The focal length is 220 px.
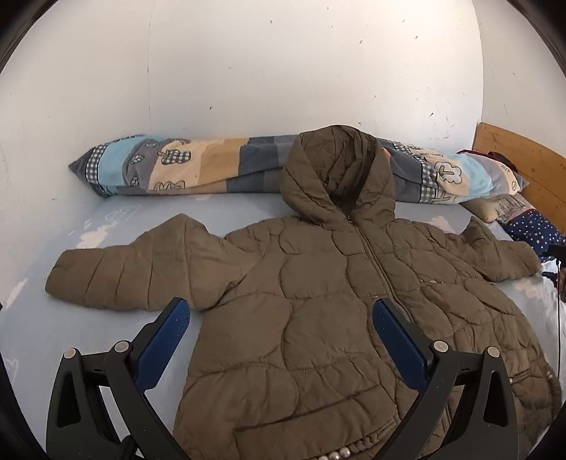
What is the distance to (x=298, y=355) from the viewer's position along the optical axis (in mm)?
188

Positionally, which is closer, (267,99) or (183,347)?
(183,347)

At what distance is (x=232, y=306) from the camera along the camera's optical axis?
0.782 ft

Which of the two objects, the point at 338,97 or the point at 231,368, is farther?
the point at 338,97

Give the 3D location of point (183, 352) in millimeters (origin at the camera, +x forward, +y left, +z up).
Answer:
(211, 116, -135)

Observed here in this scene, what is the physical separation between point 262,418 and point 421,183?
69.1 centimetres

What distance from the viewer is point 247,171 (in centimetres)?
56.6

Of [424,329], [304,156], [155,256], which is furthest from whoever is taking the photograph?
[304,156]

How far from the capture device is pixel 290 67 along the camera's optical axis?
2.458 feet

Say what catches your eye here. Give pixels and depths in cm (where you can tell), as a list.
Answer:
- pale blue bedsheet [117, 226]: 44.7 cm
- long patchwork bolster [184, 170]: 55.3 cm
- white wall [283, 64]: 74.2 cm
- quilted olive jacket [318, 301]: 24.4 cm
- navy star pillow [534, 230]

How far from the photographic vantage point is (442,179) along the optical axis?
52.9 cm

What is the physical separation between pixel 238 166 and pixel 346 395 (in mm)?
562

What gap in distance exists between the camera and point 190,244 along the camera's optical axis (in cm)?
29.5

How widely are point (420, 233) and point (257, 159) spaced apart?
1.469 ft

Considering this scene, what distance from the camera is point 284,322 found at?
221 millimetres

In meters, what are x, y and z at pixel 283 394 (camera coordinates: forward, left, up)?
(0.153, -0.001, -0.137)

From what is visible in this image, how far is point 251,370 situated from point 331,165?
1.493ft

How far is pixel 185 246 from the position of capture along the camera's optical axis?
0.292m
